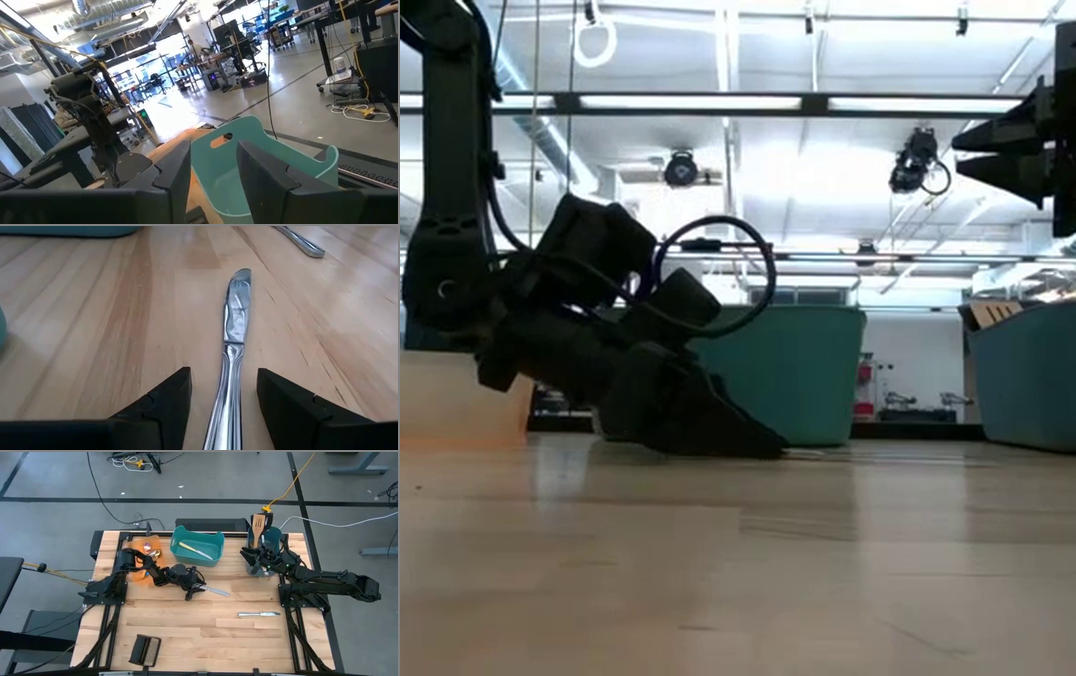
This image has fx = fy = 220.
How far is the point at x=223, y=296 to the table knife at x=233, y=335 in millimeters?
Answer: About 55 mm.
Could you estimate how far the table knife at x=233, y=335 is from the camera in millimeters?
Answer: I'd estimate 130 mm.
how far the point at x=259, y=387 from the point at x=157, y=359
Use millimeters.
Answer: 60 mm
